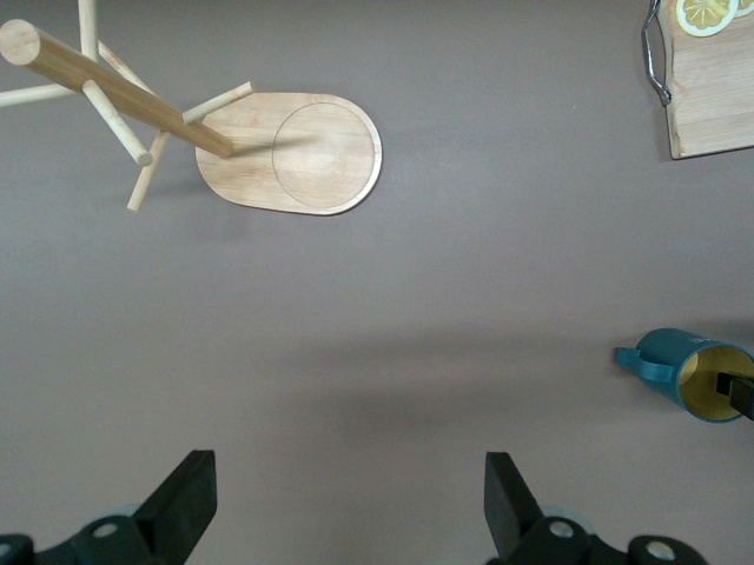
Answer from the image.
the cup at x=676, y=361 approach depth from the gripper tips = 11 in
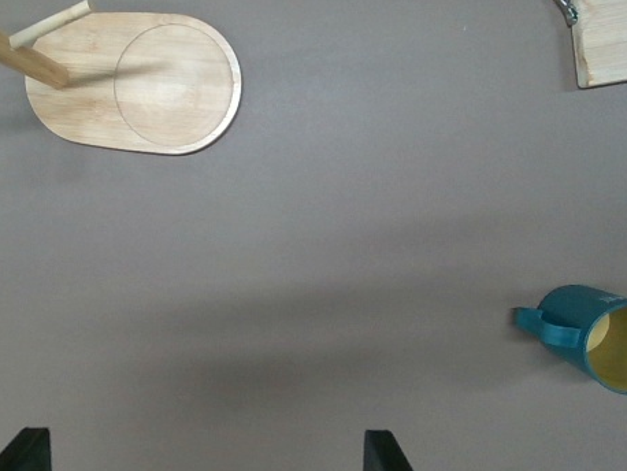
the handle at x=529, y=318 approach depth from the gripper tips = 13 in
